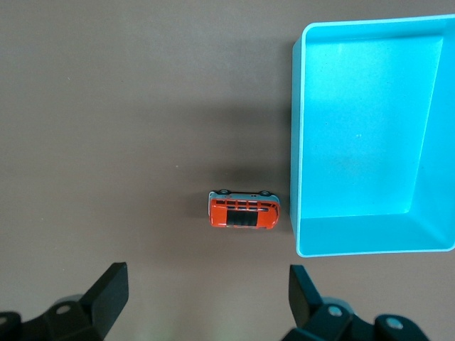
<question>Along the gripper's pointing direction, would the blue box at (373, 141) lie beyond a 20 in advance?
A) No
B) Yes</question>
<answer>A</answer>
<question>Is the blue box at (373, 141) on the left or right of the gripper as seen in the photo?
A) left
B) right</question>
<answer>B</answer>
<question>Which way in the onboard image, up or down, gets the tool pointing at the blue box at (373, 141)?
A) up
B) down</question>
<answer>A</answer>
